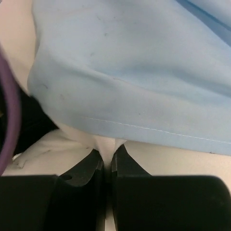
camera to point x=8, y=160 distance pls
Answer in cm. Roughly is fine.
18
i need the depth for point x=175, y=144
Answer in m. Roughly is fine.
0.18
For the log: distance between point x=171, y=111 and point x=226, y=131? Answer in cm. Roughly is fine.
6
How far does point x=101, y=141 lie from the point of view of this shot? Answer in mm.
132
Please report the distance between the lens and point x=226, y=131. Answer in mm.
181
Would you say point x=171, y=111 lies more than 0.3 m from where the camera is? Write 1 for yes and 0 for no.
0
